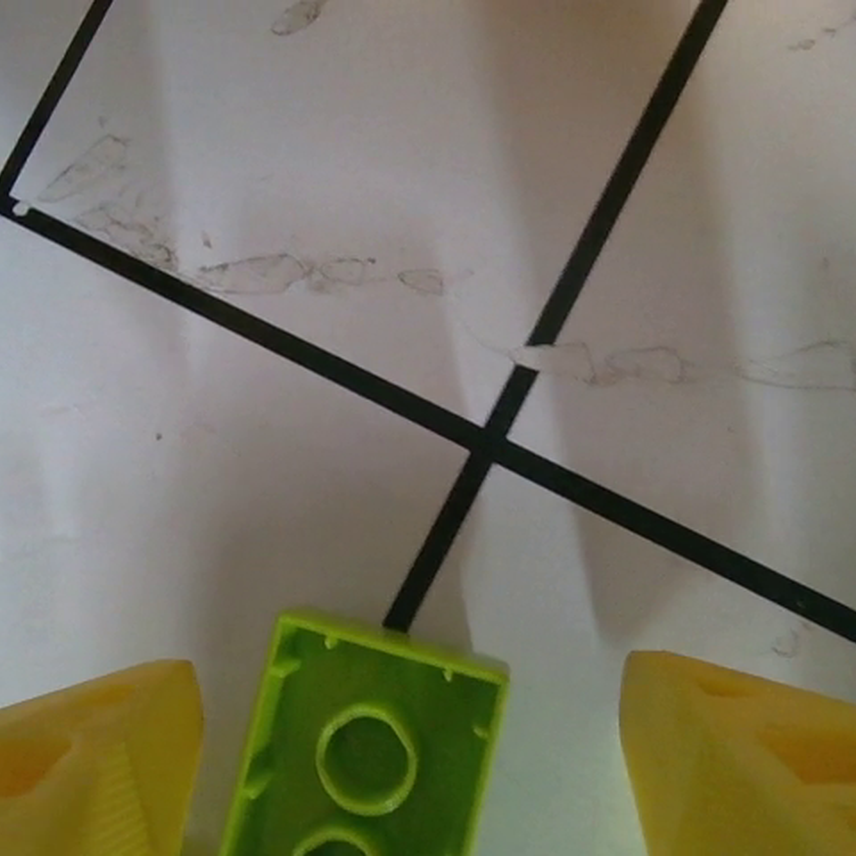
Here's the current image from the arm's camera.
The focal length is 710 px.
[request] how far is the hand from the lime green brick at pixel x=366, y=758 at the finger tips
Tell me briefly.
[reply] Distance is 1.4 centimeters.
